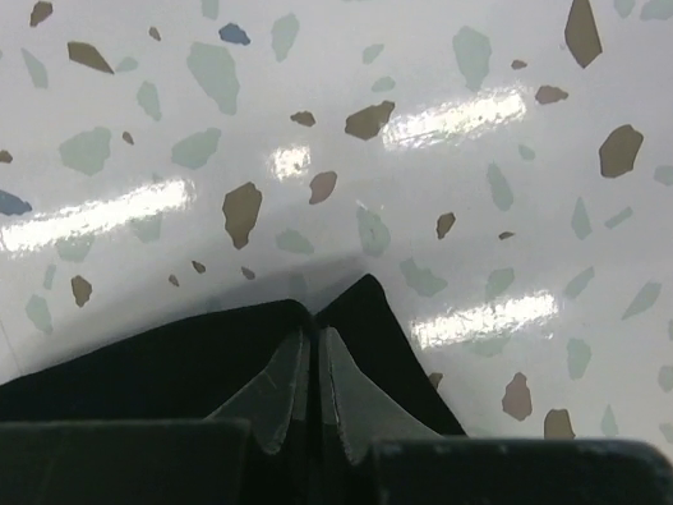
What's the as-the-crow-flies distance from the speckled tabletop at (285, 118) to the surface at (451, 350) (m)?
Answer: roughly 0.110m
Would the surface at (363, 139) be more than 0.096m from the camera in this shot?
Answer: yes
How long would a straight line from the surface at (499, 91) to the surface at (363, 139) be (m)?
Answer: roughly 0.051m
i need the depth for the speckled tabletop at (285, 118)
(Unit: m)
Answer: roughly 0.185m
